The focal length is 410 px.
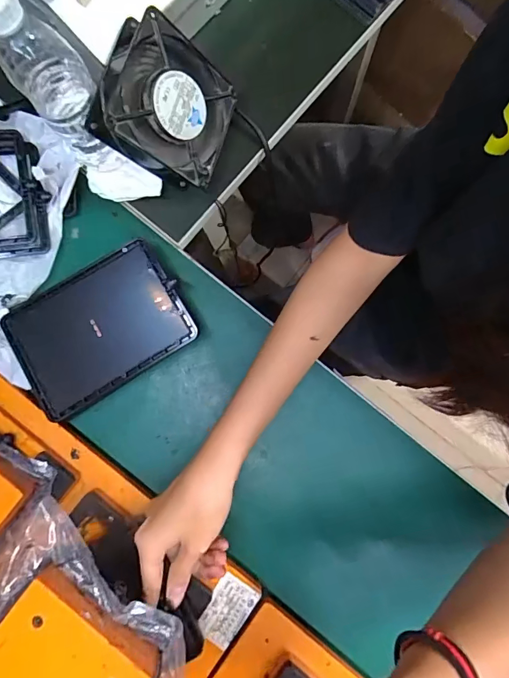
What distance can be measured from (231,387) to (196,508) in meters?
0.126

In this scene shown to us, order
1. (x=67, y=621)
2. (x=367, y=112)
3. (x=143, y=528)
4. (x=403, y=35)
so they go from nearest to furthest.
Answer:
(x=67, y=621), (x=143, y=528), (x=403, y=35), (x=367, y=112)

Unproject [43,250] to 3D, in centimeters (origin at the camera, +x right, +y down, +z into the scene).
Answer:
(-22.4, -9.8, 43.8)

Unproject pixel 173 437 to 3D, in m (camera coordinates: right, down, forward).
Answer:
(-0.080, 0.094, 0.434)

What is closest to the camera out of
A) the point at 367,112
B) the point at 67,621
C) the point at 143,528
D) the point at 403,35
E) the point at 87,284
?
the point at 67,621

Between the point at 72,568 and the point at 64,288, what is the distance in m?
0.241

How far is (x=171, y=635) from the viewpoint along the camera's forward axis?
33.1 cm

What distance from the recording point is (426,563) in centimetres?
42.9

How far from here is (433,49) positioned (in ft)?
2.588

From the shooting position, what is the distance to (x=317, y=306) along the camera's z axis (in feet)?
1.149

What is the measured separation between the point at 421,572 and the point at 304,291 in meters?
0.303

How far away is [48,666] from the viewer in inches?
12.20

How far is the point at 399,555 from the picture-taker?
16.97 inches

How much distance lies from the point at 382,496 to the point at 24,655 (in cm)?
32.2

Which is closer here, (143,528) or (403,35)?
(143,528)

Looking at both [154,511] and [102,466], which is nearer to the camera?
[154,511]

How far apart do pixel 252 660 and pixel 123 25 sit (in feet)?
1.911

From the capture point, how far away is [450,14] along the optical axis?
0.753m

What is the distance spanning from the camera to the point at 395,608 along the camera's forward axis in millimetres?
422

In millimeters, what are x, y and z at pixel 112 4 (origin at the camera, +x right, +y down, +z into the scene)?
(-128, -303, 338)

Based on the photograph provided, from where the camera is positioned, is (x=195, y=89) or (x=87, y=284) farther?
(x=87, y=284)

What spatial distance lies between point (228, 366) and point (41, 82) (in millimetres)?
317

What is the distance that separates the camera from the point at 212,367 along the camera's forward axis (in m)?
0.438
